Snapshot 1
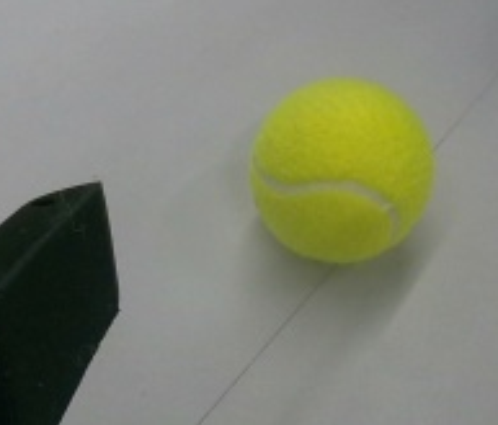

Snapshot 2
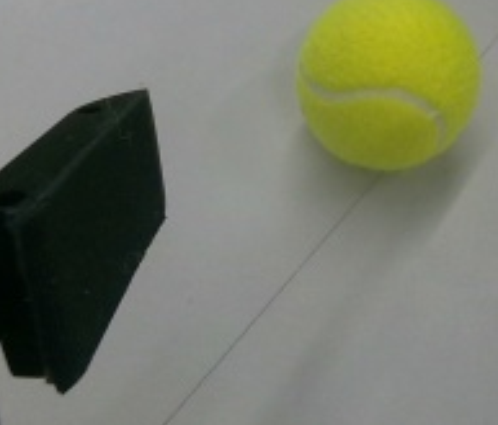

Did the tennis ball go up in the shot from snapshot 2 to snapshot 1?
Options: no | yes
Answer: no
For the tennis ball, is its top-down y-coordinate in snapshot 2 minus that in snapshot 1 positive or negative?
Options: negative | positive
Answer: negative
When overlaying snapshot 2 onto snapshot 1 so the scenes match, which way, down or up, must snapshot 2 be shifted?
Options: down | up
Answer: down
